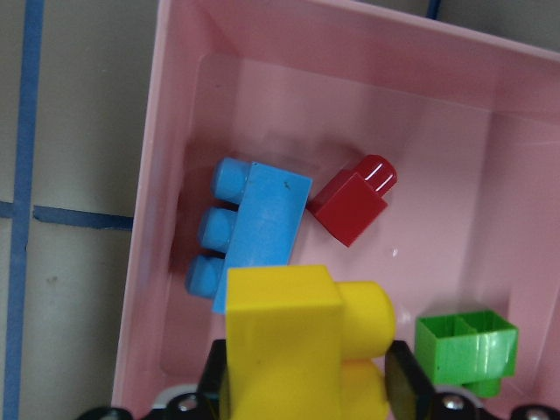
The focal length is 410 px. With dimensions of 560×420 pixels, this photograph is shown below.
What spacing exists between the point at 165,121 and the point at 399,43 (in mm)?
123

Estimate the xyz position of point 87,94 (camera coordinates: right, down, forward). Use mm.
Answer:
(-123, -74, 255)

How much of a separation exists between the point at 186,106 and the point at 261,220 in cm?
8.3

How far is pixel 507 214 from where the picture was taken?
31.1cm

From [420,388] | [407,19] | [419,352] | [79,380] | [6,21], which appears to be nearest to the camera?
[420,388]

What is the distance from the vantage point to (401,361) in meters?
0.135

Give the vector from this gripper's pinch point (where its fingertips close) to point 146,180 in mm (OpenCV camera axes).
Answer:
(-69, -70, 10)

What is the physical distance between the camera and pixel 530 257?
1.050ft

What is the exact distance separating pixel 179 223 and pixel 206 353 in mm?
96

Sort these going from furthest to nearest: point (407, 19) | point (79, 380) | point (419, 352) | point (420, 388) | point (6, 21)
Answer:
point (419, 352) → point (79, 380) → point (6, 21) → point (407, 19) → point (420, 388)

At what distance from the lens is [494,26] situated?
0.289 meters

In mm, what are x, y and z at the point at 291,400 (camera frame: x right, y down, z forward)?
(3, 62, 133)

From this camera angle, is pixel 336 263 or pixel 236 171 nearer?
pixel 236 171

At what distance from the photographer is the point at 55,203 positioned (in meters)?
0.263

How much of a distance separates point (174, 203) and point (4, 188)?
0.108 meters

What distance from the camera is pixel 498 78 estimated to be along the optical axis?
0.231m

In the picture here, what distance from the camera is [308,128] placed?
10.94 inches

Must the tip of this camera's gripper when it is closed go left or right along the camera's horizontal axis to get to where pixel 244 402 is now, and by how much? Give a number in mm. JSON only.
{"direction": "left", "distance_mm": 25}

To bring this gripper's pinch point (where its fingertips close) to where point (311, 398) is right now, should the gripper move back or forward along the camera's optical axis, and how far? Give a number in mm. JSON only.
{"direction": "back", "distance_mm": 26}

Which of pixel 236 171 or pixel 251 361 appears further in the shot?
pixel 236 171

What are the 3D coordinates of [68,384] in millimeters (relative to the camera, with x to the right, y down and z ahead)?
(-149, 121, 282)

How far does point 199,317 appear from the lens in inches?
11.29

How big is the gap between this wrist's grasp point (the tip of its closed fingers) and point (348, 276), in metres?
0.144

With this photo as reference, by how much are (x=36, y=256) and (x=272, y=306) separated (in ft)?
0.691

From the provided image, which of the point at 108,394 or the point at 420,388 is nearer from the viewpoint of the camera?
the point at 420,388

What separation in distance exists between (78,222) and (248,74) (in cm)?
14.8

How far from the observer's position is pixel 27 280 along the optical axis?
0.267 m
